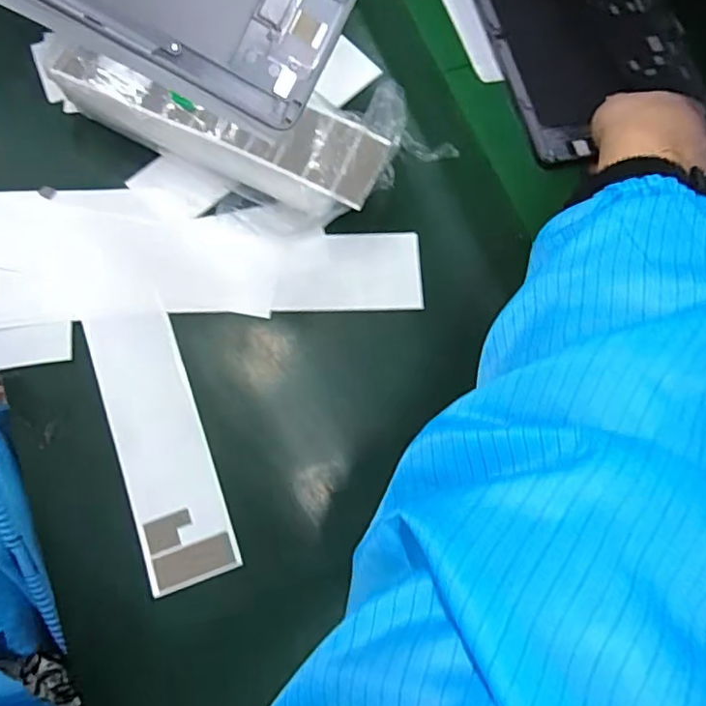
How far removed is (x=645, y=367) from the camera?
8.08 inches

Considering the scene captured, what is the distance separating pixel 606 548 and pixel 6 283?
39.2 cm

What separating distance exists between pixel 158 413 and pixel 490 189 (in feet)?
0.951

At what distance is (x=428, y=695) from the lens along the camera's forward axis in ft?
0.502

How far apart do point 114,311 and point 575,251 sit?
0.295 m

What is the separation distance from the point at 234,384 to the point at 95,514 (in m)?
0.123

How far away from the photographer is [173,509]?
363mm

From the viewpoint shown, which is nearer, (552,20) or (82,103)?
(82,103)

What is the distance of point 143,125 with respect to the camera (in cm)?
38.0

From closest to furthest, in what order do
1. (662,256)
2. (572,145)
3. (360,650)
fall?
(360,650) → (662,256) → (572,145)

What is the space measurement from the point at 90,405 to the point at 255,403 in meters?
0.112

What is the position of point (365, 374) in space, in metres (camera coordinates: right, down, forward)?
(0.007, 0.014, 0.394)

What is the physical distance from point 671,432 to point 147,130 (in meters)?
0.369

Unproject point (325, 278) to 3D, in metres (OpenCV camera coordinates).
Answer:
(-0.021, -0.056, 0.407)

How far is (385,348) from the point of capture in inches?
15.66

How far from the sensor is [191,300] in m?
0.390

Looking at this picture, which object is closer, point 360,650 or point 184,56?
point 360,650

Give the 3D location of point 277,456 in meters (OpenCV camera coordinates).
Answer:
(-0.052, 0.069, 0.379)

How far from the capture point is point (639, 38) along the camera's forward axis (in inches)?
19.14

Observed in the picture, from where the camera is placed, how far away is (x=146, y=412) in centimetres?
37.8

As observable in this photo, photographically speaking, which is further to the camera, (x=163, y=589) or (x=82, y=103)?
(x=82, y=103)

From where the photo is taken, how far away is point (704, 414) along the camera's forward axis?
204mm

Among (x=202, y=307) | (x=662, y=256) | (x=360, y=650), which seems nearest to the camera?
(x=360, y=650)
